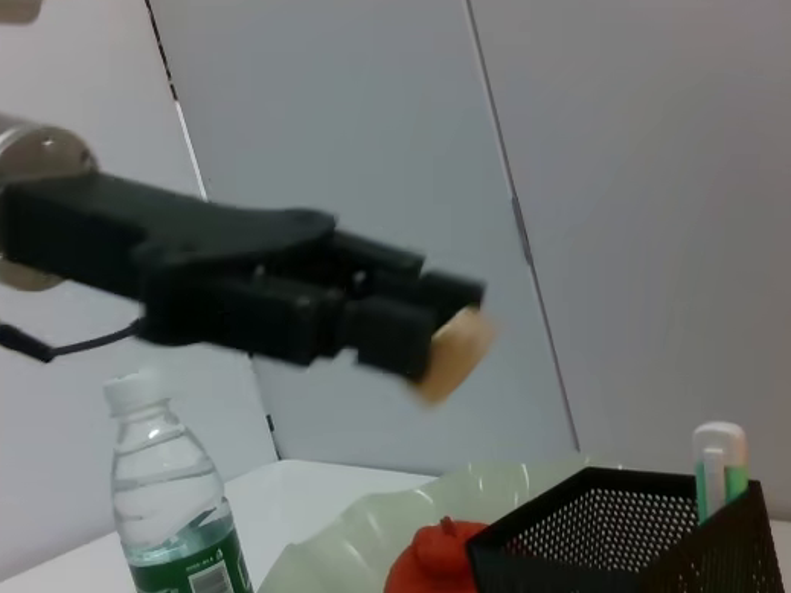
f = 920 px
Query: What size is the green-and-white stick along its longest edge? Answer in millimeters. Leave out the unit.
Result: 27
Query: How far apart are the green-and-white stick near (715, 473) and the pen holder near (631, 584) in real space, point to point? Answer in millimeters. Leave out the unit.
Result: 58
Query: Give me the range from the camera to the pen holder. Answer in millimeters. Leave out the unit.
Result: 267
